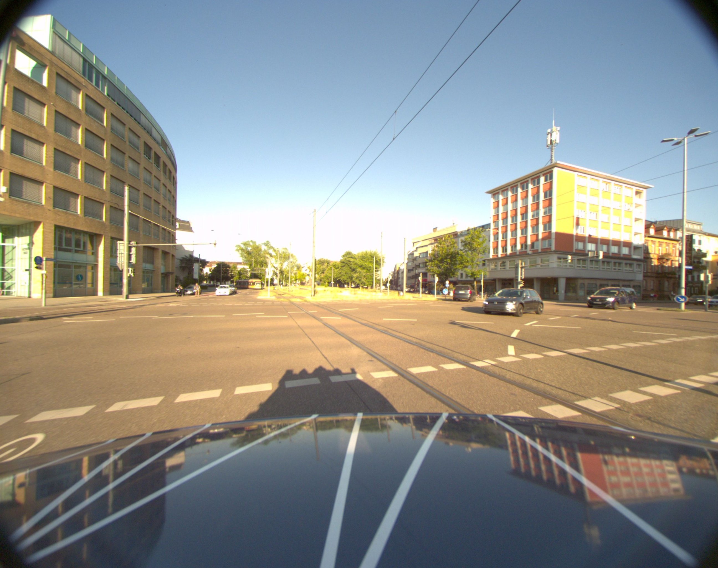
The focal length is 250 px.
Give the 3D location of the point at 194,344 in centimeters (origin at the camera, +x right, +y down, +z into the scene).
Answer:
(-467, 160, 709)

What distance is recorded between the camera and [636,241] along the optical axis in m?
49.9

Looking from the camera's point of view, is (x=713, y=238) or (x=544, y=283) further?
(x=713, y=238)

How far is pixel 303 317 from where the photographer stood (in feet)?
41.7

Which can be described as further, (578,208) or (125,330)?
(578,208)

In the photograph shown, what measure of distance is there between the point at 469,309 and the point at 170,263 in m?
48.7

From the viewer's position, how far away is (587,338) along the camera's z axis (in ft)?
27.3

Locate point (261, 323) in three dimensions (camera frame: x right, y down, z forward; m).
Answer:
(-4.14, 1.55, 10.61)

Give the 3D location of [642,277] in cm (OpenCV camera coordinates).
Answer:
(5646, -192, 5042)

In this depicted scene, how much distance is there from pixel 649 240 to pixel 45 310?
86.2 metres

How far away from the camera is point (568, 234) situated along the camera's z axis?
42.7 m

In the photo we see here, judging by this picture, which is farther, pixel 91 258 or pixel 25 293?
pixel 91 258

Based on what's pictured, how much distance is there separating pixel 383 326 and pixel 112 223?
119 feet

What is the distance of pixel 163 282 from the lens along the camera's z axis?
42.5m

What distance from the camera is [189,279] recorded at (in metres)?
74.0

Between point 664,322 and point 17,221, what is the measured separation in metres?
47.0

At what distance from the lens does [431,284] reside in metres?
69.8

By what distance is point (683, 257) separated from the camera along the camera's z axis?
5585 centimetres

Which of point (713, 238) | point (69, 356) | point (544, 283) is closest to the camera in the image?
point (69, 356)

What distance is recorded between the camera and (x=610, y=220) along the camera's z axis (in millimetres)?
46950

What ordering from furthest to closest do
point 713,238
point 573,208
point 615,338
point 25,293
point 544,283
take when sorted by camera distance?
point 713,238 > point 544,283 > point 573,208 > point 25,293 > point 615,338

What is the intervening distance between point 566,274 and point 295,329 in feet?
163

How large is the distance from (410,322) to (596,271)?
171 ft
